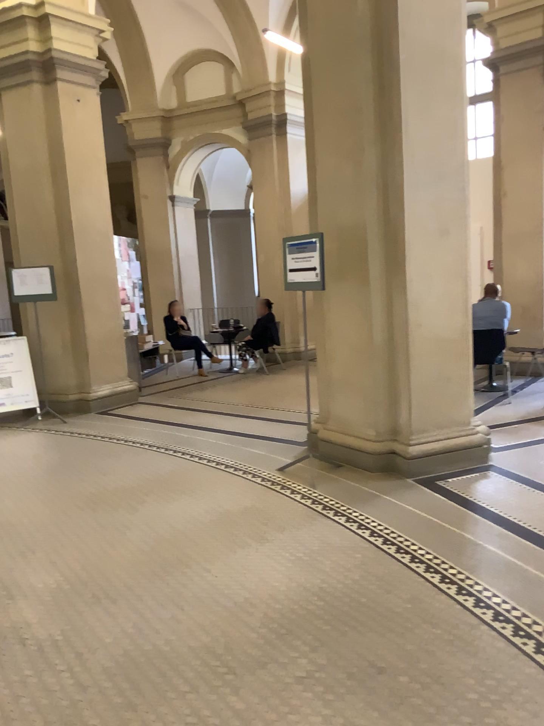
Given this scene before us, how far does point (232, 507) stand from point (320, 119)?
2962 mm

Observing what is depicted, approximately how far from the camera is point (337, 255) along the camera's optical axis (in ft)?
14.8

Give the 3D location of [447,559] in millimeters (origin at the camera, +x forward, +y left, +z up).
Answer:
(3135, -910, -1030)

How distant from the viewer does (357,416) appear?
4691 mm

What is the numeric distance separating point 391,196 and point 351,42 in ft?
3.79

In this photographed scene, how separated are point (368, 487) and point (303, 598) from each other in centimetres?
152

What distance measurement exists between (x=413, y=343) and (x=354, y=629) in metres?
2.33

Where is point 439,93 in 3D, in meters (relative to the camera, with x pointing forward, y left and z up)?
(4.23, -1.17, 1.88)

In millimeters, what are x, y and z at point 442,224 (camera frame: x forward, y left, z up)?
(4402, -1236, 1000)

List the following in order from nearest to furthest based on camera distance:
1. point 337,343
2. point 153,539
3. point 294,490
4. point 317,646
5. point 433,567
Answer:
point 317,646
point 433,567
point 153,539
point 294,490
point 337,343

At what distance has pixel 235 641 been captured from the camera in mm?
2547

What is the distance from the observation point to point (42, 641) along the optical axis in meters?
2.65

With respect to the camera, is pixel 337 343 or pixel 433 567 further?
pixel 337 343

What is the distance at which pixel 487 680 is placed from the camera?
2217 mm

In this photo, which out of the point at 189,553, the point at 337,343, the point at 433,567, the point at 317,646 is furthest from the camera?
the point at 337,343

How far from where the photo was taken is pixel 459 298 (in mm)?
4559

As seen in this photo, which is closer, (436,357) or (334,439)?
(436,357)

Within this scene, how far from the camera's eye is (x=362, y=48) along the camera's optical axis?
14.2 feet

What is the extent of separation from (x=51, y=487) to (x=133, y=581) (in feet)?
5.90

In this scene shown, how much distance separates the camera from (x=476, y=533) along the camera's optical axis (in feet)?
11.2

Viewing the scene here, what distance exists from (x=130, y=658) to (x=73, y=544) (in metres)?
1.30

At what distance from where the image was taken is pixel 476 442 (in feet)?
15.1
